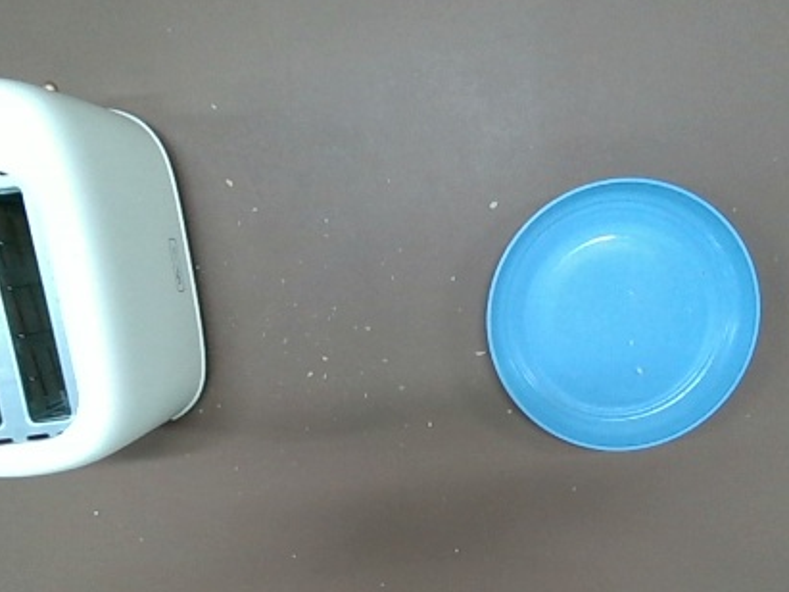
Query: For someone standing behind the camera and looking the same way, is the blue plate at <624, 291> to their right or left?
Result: Right.
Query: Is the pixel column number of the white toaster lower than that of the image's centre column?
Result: Yes.
